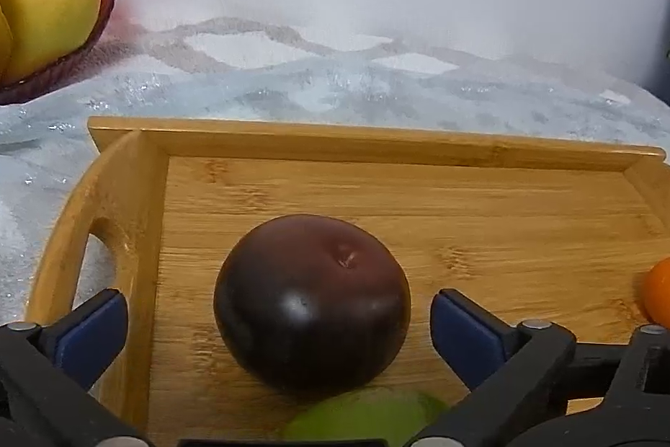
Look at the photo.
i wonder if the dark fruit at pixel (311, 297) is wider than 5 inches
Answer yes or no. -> no
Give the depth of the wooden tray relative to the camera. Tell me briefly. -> Depth: 10.3 inches.
